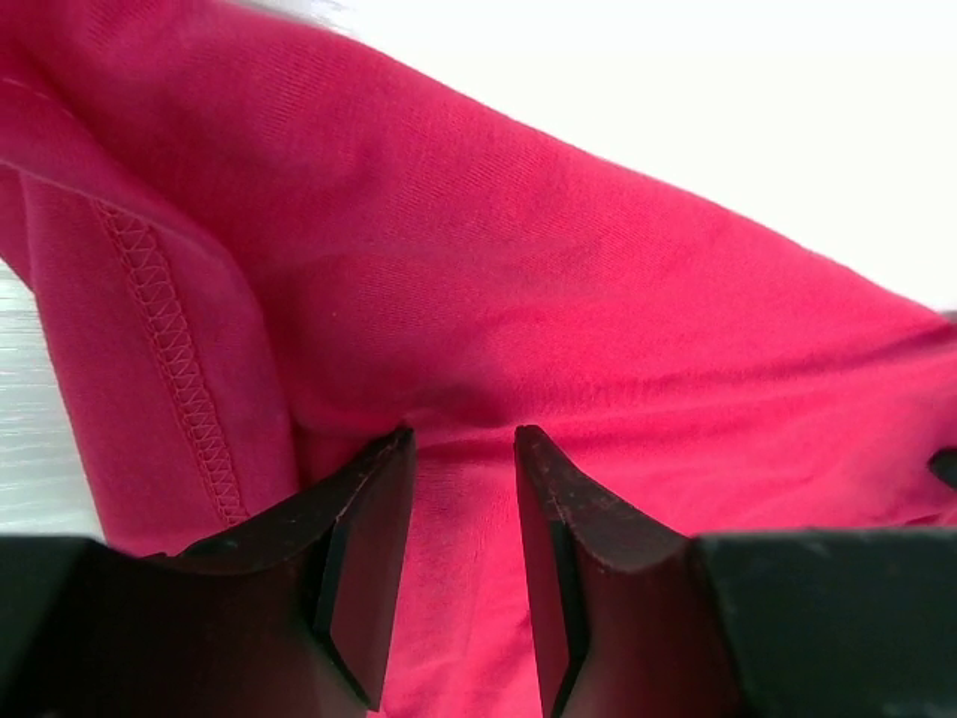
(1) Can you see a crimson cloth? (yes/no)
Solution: yes
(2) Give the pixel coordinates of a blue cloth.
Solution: I can't find the blue cloth in this picture.
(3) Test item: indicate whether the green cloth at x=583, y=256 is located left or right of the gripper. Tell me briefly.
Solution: I don't see any green cloth in this image.
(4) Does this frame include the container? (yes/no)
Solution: no
